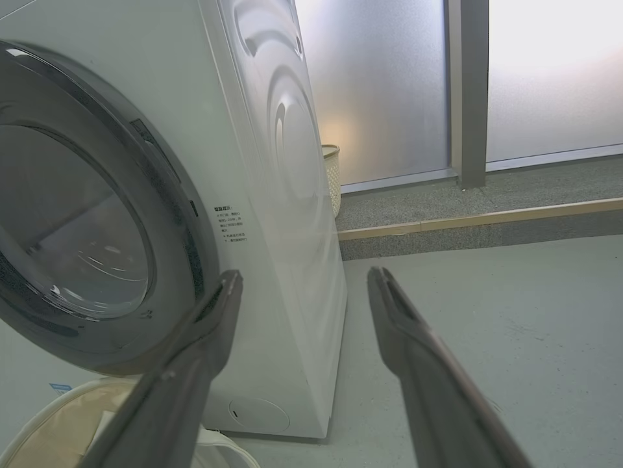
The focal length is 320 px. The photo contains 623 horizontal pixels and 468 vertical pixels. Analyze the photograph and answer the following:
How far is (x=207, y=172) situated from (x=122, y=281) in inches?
11.35

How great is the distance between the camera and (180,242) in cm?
38.4

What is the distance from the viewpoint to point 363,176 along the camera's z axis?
1406 millimetres

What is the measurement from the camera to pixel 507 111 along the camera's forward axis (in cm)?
120.6

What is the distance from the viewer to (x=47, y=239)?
51.0cm

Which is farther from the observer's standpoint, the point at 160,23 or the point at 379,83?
the point at 379,83

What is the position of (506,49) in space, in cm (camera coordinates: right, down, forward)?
(68.2, -64.7, 110.5)

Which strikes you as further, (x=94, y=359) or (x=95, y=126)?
(x=94, y=359)

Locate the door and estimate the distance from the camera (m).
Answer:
(53, 208), 0.481 m

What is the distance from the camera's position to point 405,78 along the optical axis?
1195 mm

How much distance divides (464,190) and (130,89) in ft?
3.944

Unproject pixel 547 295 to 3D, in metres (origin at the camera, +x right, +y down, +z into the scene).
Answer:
(0.620, 0.162, 0.842)

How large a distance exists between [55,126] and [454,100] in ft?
3.954

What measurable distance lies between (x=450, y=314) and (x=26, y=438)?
3.022ft

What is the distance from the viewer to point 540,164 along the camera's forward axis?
1.229 metres

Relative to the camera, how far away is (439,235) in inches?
43.47

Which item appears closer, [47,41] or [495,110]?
[47,41]

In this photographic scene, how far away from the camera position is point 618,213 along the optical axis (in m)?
0.974
